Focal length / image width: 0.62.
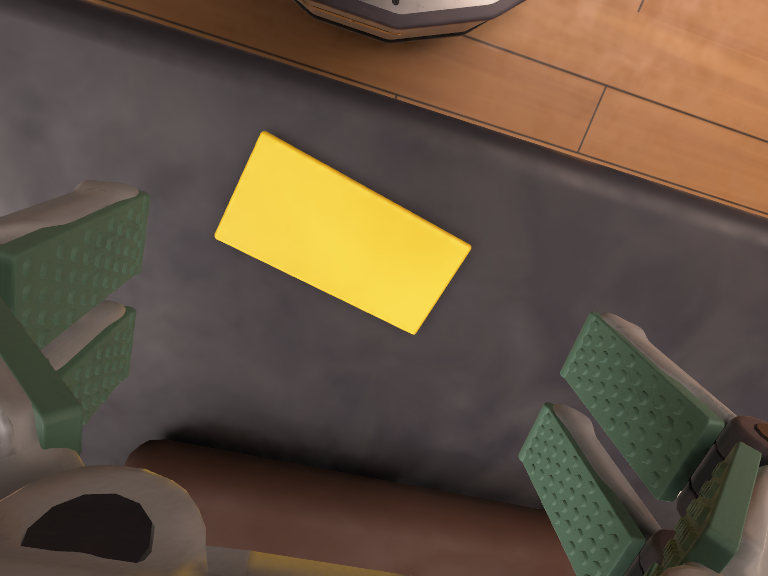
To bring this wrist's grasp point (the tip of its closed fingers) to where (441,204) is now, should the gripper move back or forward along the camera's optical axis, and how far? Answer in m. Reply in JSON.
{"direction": "forward", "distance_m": 0.058}

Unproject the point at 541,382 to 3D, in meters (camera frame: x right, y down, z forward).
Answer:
(0.072, 0.043, 0.220)

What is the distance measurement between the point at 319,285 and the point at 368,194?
4.1cm

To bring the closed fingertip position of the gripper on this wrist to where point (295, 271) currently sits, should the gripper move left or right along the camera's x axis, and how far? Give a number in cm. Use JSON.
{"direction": "left", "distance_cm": 2.8}

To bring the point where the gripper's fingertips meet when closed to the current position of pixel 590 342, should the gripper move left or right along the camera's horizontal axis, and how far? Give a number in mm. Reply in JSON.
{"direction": "right", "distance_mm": 60}

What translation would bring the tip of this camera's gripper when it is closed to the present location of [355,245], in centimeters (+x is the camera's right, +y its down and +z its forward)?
(-0.5, -3.1, 5.9)

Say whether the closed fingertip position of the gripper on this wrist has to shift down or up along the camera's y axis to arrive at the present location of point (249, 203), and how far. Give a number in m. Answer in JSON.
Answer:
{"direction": "up", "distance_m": 0.045}

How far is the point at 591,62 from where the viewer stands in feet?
2.751

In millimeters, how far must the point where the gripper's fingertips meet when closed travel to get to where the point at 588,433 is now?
66

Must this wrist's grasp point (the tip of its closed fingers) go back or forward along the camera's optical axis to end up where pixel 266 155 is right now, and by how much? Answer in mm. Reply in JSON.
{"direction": "forward", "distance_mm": 44}

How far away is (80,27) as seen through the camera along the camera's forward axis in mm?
157

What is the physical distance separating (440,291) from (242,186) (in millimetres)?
86

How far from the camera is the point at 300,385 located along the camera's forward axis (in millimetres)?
213

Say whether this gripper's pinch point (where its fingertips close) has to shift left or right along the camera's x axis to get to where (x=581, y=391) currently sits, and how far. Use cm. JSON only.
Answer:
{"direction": "right", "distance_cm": 5.7}

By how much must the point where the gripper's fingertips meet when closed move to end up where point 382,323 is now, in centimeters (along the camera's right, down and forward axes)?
(0.6, 0.1, 7.6)

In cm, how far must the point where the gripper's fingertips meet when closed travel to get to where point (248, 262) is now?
8.2

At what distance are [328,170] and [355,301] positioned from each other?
53 mm

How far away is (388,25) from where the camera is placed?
1.882 ft

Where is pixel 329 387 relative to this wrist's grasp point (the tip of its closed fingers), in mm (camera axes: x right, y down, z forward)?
(-18, 30, 86)

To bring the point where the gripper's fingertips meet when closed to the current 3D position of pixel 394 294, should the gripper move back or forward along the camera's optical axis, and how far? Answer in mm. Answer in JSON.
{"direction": "forward", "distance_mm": 68}
